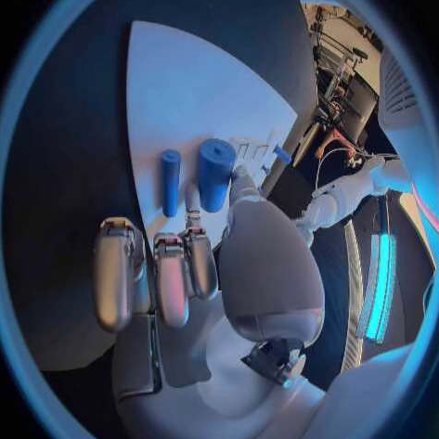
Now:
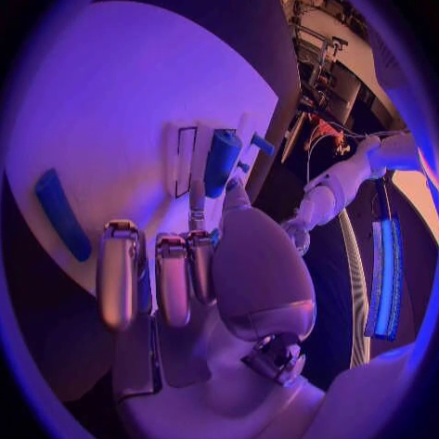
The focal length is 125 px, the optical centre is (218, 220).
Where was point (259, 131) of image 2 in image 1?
[279, 142]
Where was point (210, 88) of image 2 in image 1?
[256, 118]
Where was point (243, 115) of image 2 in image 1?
[271, 133]
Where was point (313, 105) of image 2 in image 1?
[327, 118]
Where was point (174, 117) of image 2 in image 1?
[235, 136]
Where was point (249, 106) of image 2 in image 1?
[276, 126]
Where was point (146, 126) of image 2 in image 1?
[221, 140]
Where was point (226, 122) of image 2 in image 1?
[260, 139]
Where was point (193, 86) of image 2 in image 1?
[248, 117]
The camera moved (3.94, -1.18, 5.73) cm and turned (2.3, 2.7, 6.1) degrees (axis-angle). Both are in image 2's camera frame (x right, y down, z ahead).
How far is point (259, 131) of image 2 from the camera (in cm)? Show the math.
In image 1: (279, 142)
Lens distortion: too large to triangulate
Depth ~ 22.1 cm
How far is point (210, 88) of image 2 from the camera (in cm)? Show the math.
In image 1: (256, 118)
Lens distortion: too large to triangulate
Depth ~ 8.7 cm
